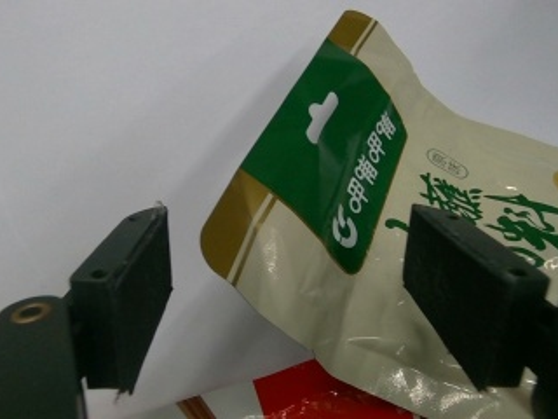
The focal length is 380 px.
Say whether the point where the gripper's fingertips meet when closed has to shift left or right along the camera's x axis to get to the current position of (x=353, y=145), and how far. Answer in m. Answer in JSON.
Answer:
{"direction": "right", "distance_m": 0.024}

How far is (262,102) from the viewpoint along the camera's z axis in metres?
0.18

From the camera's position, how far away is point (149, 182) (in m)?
0.15

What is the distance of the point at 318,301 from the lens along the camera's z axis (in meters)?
0.10

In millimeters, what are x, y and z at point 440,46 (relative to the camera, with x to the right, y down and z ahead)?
(80, -82, 195)

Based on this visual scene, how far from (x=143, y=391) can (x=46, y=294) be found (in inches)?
2.06

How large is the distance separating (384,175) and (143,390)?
0.11 meters

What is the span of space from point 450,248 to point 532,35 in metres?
0.18

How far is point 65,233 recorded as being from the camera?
0.14 meters

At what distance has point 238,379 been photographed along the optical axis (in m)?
0.12

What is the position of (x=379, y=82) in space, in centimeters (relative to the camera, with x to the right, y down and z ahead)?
(3.8, -4.9, 14.8)

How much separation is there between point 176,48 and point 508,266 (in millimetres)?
181

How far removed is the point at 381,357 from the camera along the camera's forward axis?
4.06 inches

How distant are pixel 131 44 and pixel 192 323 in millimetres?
151

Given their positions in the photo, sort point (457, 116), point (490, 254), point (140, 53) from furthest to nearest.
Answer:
point (140, 53)
point (457, 116)
point (490, 254)

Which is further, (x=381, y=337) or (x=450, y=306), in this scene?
(x=381, y=337)

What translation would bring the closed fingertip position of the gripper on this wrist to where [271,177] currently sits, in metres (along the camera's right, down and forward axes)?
(-0.004, -0.015, -0.009)

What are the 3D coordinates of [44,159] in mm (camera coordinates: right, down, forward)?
(-105, -22, 160)

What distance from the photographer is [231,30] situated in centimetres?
20.0

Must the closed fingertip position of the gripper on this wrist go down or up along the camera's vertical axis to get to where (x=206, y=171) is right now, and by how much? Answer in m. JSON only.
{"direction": "up", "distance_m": 0.022}

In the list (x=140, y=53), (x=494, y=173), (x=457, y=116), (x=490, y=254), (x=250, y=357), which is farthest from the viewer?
(x=140, y=53)

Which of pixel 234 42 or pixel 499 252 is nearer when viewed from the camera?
pixel 499 252

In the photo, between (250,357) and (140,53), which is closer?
(250,357)

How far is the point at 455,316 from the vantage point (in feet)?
0.26

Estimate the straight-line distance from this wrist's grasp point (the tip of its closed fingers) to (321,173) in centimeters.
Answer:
2.2

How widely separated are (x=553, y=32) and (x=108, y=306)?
240 mm

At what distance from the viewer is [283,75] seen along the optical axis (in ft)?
0.61
